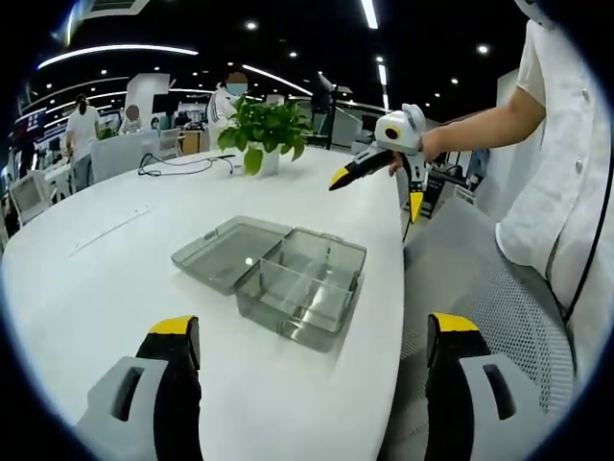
> How far is the surface at 262,306 located from the surface at 221,376?
85 millimeters
> Find the depth of the surface at 447,337.
68 millimeters
> Is the surface at 348,276 set back farther from the camera than the surface at 262,306? Return a boolean.
true
